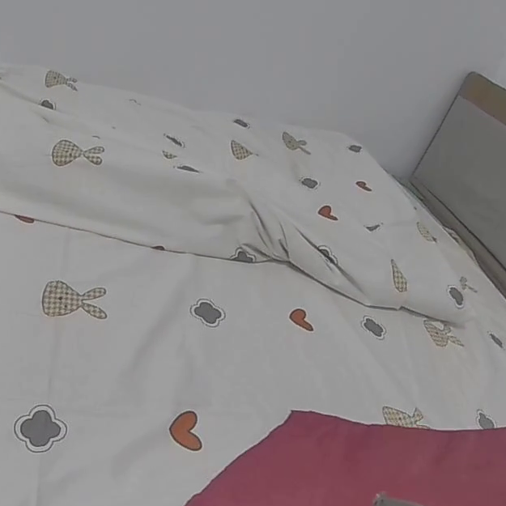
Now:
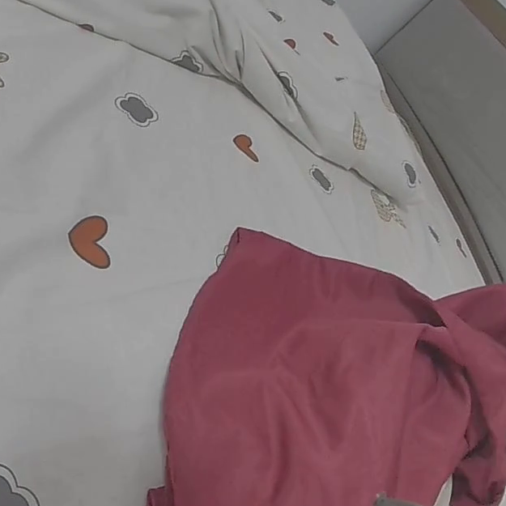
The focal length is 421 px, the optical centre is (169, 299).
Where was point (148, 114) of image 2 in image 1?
[217, 314]
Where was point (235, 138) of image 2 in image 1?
[291, 314]
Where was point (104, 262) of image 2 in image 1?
[198, 446]
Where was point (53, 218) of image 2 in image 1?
[157, 418]
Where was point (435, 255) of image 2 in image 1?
[500, 361]
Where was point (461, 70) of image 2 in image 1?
[491, 170]
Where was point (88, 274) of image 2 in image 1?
[187, 456]
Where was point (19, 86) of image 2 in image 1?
[117, 314]
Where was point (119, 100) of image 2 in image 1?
[193, 308]
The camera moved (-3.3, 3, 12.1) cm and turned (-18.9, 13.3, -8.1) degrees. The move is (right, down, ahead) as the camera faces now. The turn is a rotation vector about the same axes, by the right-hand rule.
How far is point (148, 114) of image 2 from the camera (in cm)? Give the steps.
In image 1: (217, 314)
Lens distortion: too large to triangulate
Depth by eye ≈ 41.3 cm
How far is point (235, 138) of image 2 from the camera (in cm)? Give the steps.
In image 1: (291, 314)
Lens distortion: too large to triangulate
Depth by eye ≈ 47.8 cm
